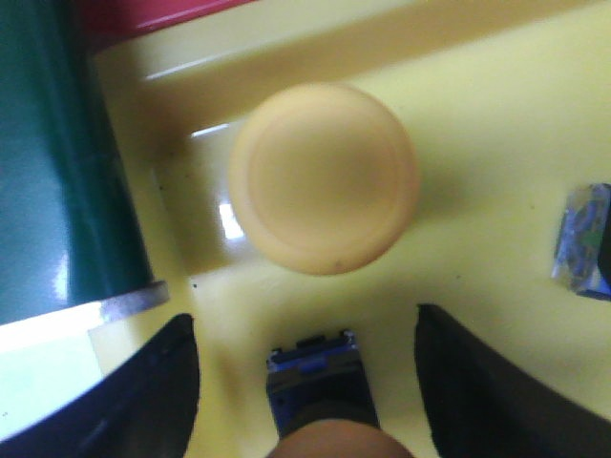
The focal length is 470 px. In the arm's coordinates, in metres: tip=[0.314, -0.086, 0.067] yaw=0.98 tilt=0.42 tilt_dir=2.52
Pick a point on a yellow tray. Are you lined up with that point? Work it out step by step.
Yellow tray: pixel (497, 86)
Where the gripper would land: (311, 315)
Error right in the image ~ 0.069 m
Error up in the image ~ 0.081 m
Image right, in the arm's axes = (cos(yaw), sin(yaw)) = (cos(0.98), sin(0.98)) = (0.557, 0.830)
Image up, in the arm's axes = (-sin(yaw), cos(yaw)) = (-0.830, 0.557)
Move = error right * image right + error up * image up = 0.069 * (0.557, 0.830) + 0.081 * (-0.830, 0.557) = (-0.029, 0.102) m
New position = tip + move = (0.314, -0.086) + (-0.029, 0.102) = (0.285, 0.016) m
Length of the move = sqrt((-0.029)**2 + 0.102**2) = 0.106 m
Lined up (within 0.02 m)? 0.106 >= 0.02, so no
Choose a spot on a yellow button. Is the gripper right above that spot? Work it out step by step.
Yellow button: pixel (323, 174)
Where the gripper would land: (311, 315)
Error right in the image ~ 0.003 m
Error up in the image ~ 0.039 m
Image right, in the arm's axes = (cos(yaw), sin(yaw)) = (cos(0.98), sin(0.98)) = (0.557, 0.830)
Image up, in the arm's axes = (-sin(yaw), cos(yaw)) = (-0.830, 0.557)
Move = error right * image right + error up * image up = 0.003 * (0.557, 0.830) + 0.039 * (-0.830, 0.557) = (-0.031, 0.024) m
New position = tip + move = (0.314, -0.086) + (-0.031, 0.024) = (0.283, -0.062) m
Length of the move = sqrt((-0.031)**2 + 0.024**2) = 0.039 m
Lined up (within 0.02 m)? 0.039 >= 0.02, so no
